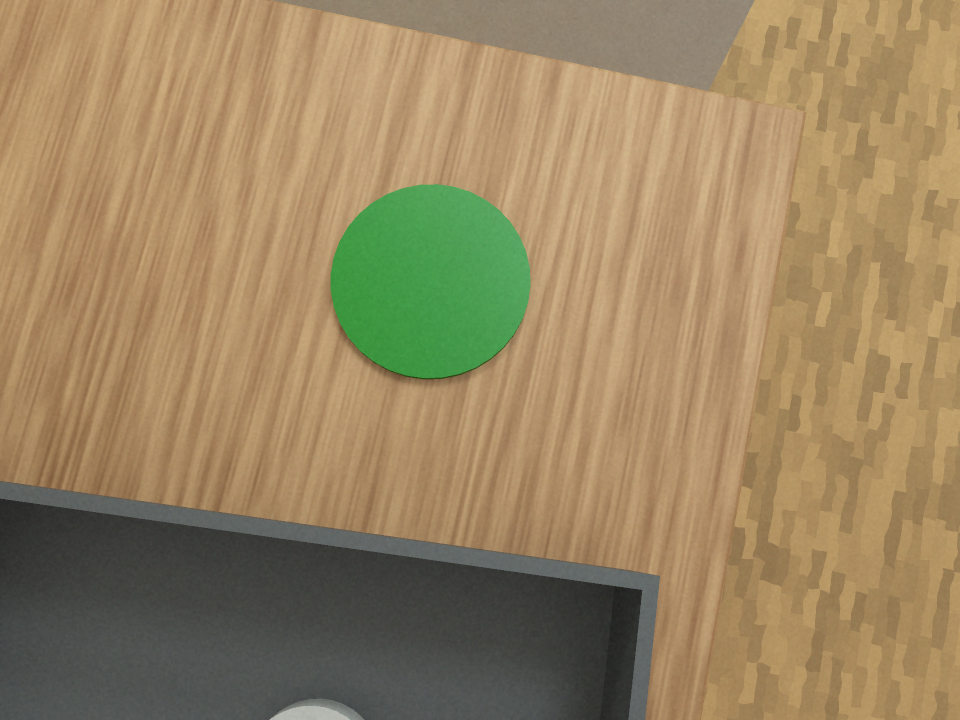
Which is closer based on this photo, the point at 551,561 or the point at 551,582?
the point at 551,561

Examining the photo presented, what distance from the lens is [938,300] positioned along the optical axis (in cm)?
123.2

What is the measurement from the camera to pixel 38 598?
430mm

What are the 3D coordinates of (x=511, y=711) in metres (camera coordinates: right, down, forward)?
(0.013, 0.150, 0.422)

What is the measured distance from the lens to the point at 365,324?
0.452 meters

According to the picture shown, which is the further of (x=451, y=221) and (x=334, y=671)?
(x=451, y=221)

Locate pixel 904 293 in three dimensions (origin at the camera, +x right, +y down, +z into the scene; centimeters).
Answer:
(52.9, -8.3, 123.3)

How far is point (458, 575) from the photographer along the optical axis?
43.2cm

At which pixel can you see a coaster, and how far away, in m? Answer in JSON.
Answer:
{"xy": [430, 281], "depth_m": 0.455}

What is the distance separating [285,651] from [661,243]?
0.819ft

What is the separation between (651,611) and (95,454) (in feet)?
0.836

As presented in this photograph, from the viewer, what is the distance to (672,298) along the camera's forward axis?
1.504 feet

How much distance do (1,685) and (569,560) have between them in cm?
25.0

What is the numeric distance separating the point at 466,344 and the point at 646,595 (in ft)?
0.476

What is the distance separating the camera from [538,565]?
0.363 metres

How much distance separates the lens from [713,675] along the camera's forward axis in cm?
115.0

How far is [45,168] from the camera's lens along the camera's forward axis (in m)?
0.469

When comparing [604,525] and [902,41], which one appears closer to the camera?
[604,525]
